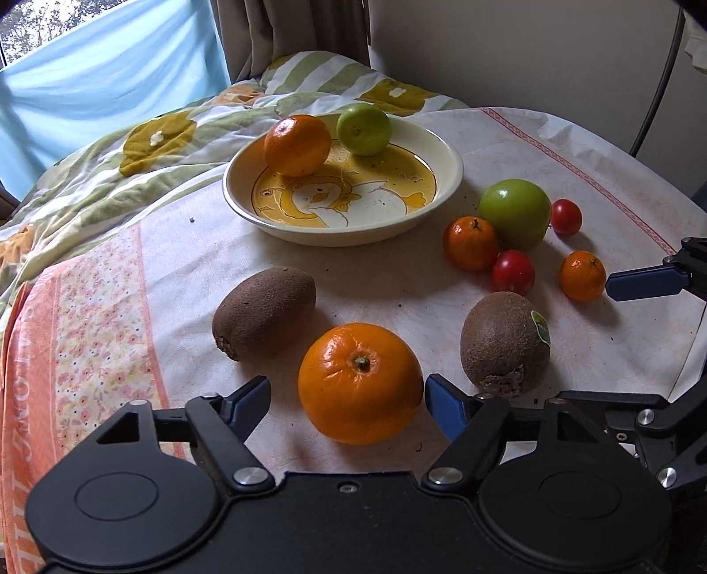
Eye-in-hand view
Rejecting the object shown lower in the frame, which of the big orange located at (359, 381) or the apple located at (364, 130) would be chosen? The apple
Which would a lidar pulse from the camera bounce back from sooner: the big orange located at (359, 381) or the apple located at (364, 130)? The big orange
Compared with the big orange located at (359, 381), does the apple located at (364, 130) need the focus ring turned more toward infinity? Yes
